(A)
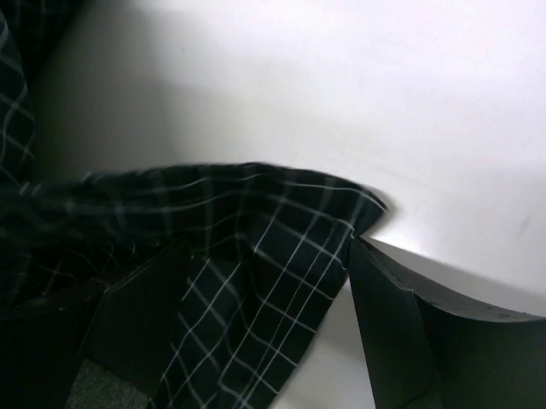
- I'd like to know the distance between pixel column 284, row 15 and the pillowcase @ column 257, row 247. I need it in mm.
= 122
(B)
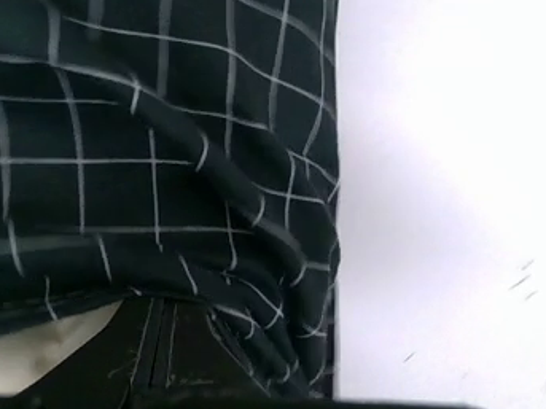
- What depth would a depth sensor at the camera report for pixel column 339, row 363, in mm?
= 356
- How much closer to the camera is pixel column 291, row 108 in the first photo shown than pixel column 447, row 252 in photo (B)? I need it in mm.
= 190
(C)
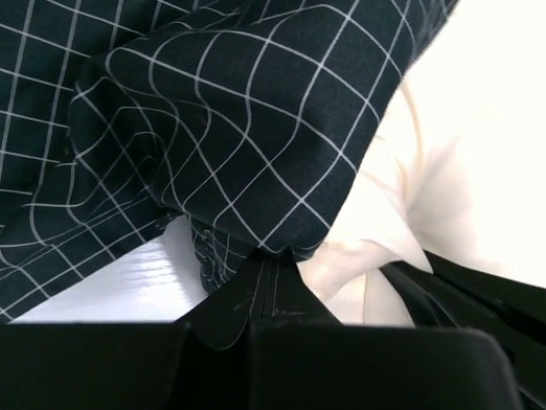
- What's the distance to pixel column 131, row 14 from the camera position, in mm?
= 177
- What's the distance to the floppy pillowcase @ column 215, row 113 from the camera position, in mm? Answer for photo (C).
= 141
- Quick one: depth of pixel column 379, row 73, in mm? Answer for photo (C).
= 136
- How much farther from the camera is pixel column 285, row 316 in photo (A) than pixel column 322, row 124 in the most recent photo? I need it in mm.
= 39
